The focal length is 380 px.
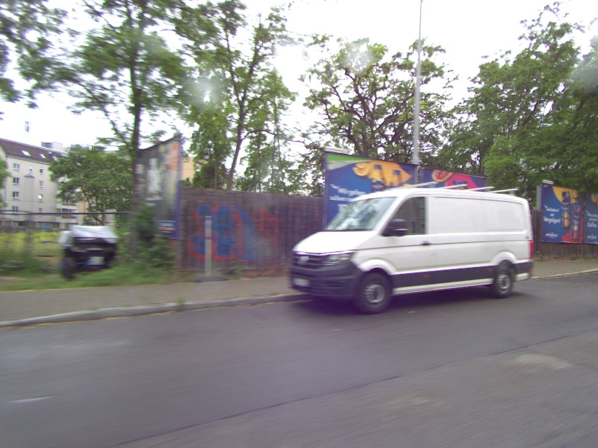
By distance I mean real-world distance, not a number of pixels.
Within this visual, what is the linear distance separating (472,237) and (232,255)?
238 inches

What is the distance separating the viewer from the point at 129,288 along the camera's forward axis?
8.28 m

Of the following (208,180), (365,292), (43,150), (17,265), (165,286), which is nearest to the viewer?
(365,292)

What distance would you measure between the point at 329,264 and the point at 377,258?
0.89 meters

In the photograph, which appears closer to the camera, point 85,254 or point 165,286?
point 165,286

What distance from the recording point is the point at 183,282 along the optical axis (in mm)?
9210

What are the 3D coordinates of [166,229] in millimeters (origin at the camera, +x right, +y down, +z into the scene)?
(-3476, 151, 10205)

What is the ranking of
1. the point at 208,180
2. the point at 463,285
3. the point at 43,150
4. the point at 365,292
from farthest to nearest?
the point at 43,150, the point at 208,180, the point at 463,285, the point at 365,292

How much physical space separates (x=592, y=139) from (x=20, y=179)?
296ft

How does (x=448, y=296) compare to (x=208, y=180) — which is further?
(x=208, y=180)

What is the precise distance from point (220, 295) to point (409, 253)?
386 cm

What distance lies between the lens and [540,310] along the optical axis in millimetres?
6518

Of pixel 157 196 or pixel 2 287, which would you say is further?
pixel 157 196

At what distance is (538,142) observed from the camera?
1934 cm

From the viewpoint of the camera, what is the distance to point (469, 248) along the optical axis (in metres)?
7.74

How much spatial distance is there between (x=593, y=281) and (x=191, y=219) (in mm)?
11148

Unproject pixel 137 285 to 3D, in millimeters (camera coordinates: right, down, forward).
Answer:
(-3672, 1340, 8819)

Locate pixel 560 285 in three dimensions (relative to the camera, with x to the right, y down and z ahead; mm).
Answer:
(6923, 1568, 9634)

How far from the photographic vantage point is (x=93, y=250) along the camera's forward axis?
10.4 meters

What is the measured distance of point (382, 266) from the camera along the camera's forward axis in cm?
671

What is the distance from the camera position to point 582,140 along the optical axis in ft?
58.0

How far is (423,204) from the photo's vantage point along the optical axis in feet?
23.2

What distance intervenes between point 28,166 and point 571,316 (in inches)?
3666
